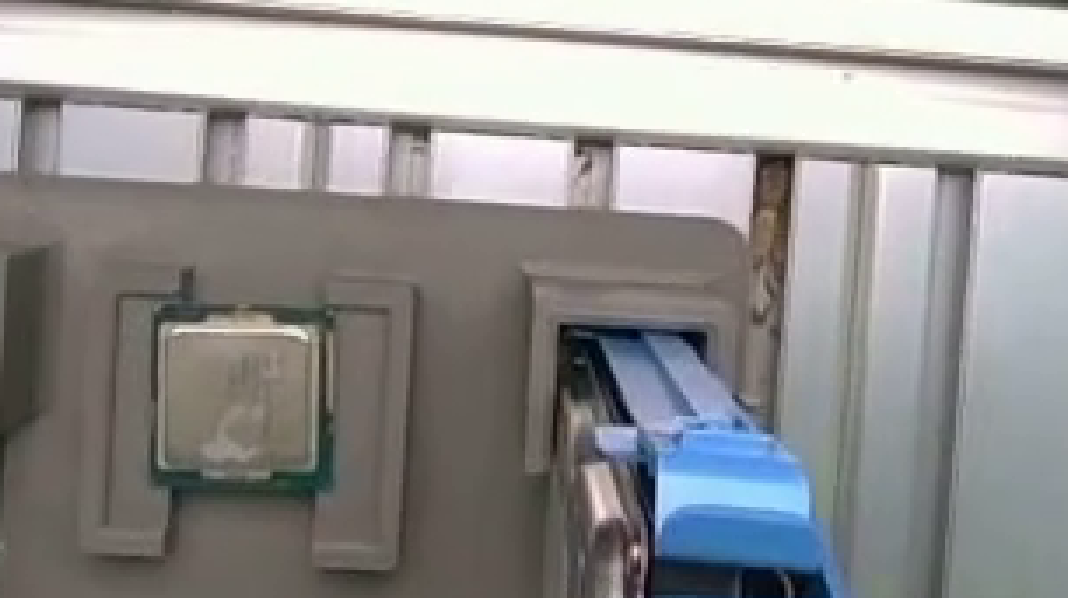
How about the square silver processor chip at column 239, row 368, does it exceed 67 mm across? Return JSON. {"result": false}
